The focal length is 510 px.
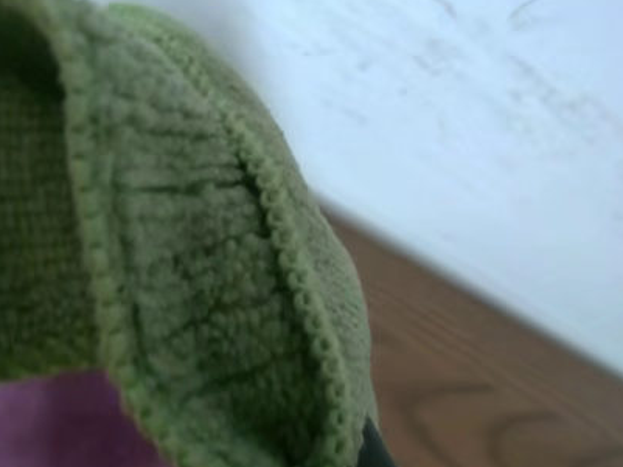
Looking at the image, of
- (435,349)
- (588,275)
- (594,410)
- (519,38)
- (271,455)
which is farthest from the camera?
(594,410)

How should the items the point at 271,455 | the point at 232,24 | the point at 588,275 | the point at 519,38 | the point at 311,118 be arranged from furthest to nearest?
the point at 588,275 → the point at 311,118 → the point at 232,24 → the point at 519,38 → the point at 271,455

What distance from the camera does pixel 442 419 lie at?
0.361 m

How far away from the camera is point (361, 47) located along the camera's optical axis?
279 mm

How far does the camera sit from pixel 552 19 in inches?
9.56

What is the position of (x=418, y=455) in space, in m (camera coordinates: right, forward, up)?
(0.072, 0.340, -0.151)

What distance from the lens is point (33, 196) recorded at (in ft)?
0.246

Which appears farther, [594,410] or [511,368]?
[594,410]

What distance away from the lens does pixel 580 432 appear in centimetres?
45.0

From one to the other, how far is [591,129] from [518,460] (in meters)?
0.260

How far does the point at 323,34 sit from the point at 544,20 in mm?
112

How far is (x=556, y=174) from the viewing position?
0.329 meters

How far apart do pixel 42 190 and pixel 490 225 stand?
1.179 ft

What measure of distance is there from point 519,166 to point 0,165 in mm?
316

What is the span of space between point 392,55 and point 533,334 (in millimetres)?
298

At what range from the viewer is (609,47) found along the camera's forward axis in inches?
9.77

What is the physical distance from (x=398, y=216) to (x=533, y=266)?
0.126 metres

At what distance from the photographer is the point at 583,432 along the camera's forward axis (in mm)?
452

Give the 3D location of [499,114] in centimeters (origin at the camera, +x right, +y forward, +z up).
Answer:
(11.1, 29.7, 7.0)

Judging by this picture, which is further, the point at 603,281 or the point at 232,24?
the point at 603,281

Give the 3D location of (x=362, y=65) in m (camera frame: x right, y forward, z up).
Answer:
(0.029, 0.289, 0.096)

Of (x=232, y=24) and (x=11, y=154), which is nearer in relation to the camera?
(x=11, y=154)

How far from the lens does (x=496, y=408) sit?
1.297 ft
